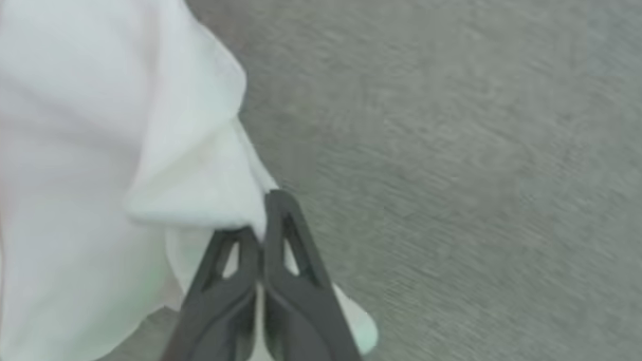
Prompt: For this image, determine the depth of the spot at pixel column 397, row 148. Use mm. Reply in plain English.
Response: The spot at pixel column 397, row 148 sits about 183 millimeters away.

Prompt: dist the spot at pixel column 422, row 291 to the spot at pixel column 483, row 35 (mm)? Reply in plain English.
Response: Best guess: 93 millimeters.

Prompt: What distance separates the spot at pixel column 474, row 201 from the camera (mm)? Reply in plain English.
Response: Around 190 millimeters.

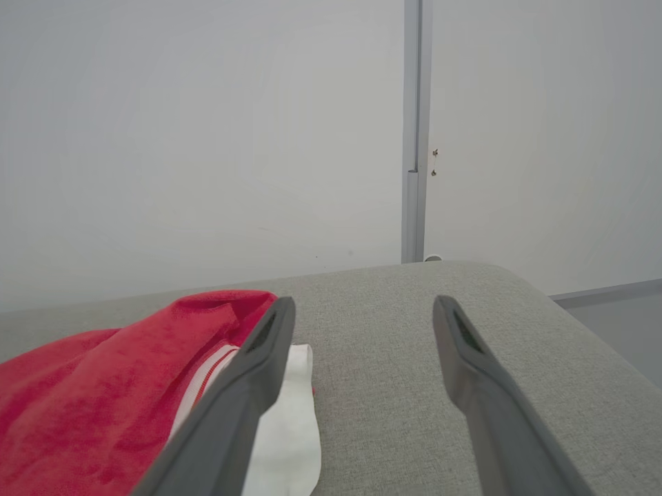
Prompt: For this image, determine the depth of the white wall at column 156, row 138. Use mm. Reply in plain English.
Response: The white wall at column 156, row 138 sits about 536 millimeters away.

Prompt: dist the white wall at column 156, row 138 to the spot at pixel column 134, row 131 (mm)? Reply in plain English.
Response: Best guess: 30 millimeters.

Prompt: What distance separates the spot at pixel column 179, row 224 from the camera (mm)? Reply in plain English.
Response: Around 596 millimeters.

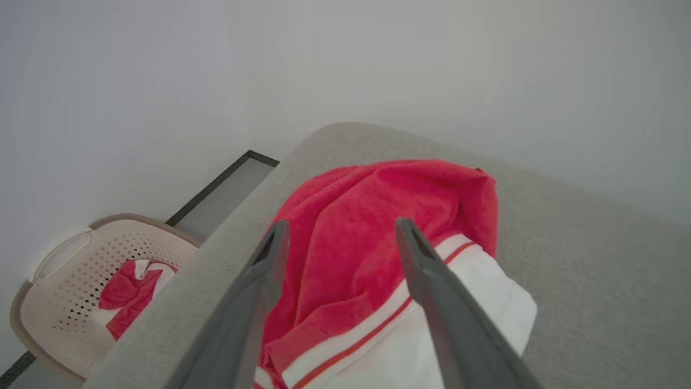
Prompt: For this image, determine the depth of the red cloth at column 367, row 216. Use mm. Reply in plain English.
Response: The red cloth at column 367, row 216 sits about 197 millimeters away.

Prompt: dist the spot at pixel column 617, row 80 to the red cloth at column 367, row 216 (mm)? Reply in plain English.
Response: Best guess: 428 millimeters.

Prompt: What distance separates the spot at pixel column 617, row 80 from the camera (mm)? Reply in plain English.
Response: Around 348 millimeters.

